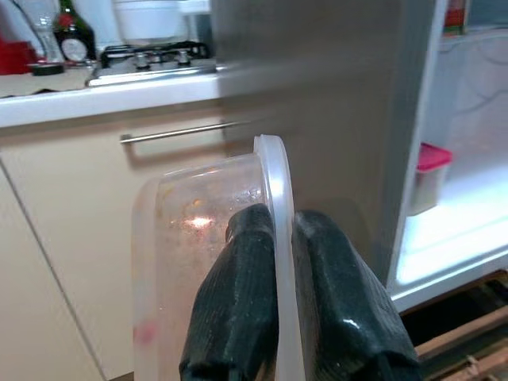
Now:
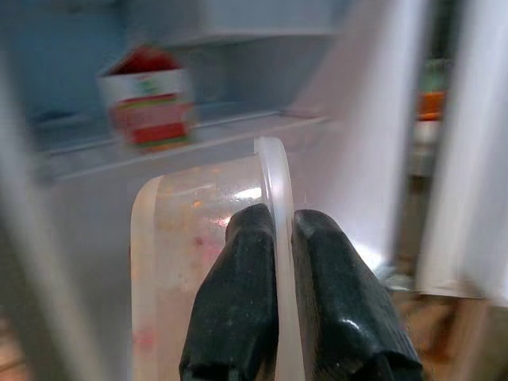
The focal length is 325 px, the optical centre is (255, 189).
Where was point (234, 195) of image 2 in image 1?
moved
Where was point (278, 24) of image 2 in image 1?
out of view
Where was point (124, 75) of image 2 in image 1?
out of view
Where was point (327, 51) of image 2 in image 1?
out of view
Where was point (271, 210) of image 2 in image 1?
moved
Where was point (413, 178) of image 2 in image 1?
out of view
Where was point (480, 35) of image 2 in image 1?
out of view
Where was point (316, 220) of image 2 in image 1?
on the gripper
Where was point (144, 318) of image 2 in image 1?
moved
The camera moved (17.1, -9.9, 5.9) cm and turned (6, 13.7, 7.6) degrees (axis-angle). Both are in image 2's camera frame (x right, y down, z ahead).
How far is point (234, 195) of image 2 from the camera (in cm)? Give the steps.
In image 1: it moved, so can't triangulate
Estimated depth ~ 12.0 cm
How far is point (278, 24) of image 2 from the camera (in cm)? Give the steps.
In image 1: out of view, so can't triangulate
Estimated depth ~ 34.4 cm
